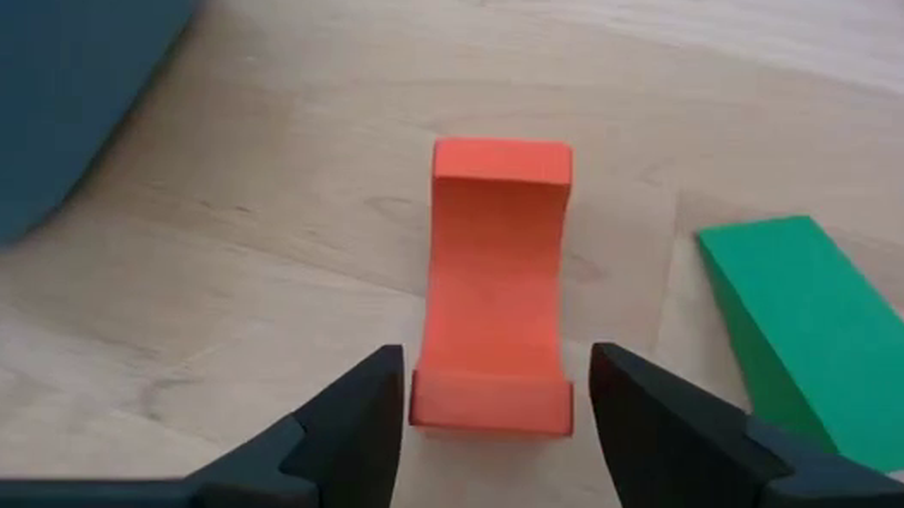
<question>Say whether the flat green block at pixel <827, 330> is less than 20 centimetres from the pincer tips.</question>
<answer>yep</answer>
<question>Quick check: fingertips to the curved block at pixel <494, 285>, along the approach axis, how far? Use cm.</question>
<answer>Roughly 1.8 centimetres.</answer>
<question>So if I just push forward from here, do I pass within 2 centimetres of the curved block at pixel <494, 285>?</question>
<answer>yep</answer>
